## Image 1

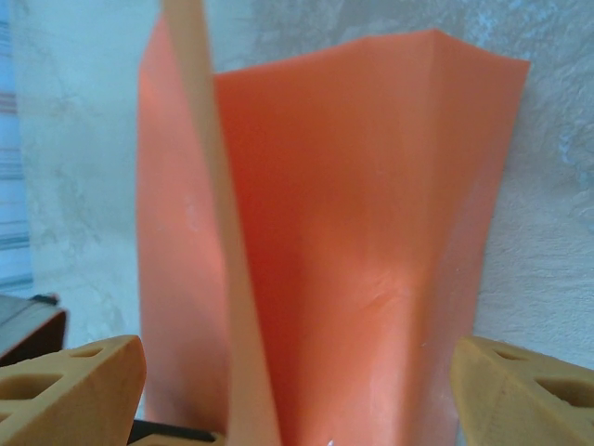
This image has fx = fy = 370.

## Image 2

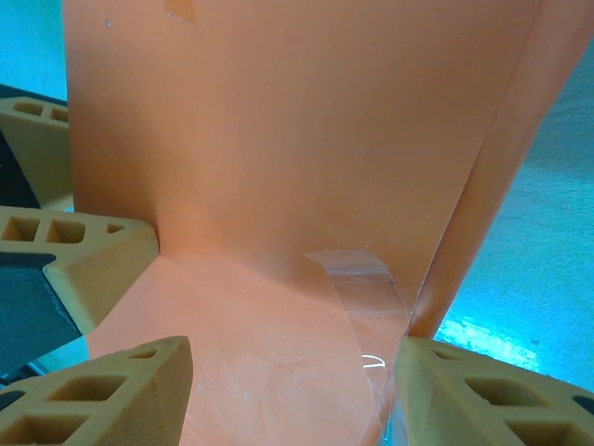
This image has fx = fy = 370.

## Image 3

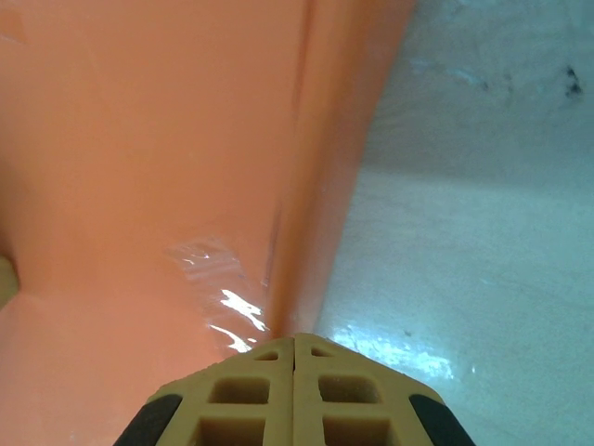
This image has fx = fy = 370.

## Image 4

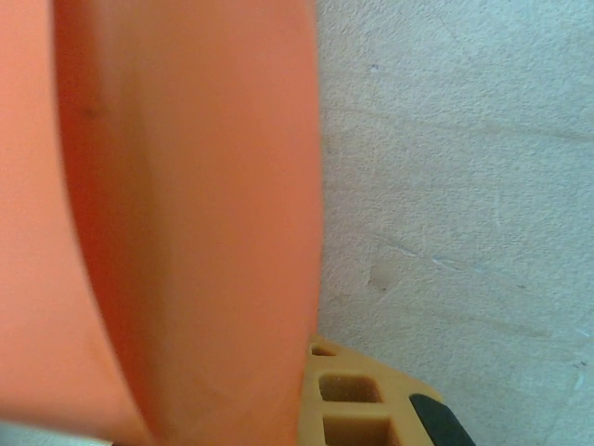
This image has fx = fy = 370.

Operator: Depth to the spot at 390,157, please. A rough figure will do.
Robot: approx. 3 inches
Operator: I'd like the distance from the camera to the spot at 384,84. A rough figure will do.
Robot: approx. 3 inches
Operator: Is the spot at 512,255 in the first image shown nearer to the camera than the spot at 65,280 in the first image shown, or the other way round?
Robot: the spot at 512,255 in the first image shown
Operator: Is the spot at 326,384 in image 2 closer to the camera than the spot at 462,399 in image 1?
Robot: no
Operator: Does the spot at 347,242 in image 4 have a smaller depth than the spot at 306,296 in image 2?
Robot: yes
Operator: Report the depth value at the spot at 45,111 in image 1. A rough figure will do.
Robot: approx. 19 inches
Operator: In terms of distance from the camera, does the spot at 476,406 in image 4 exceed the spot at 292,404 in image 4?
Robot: yes
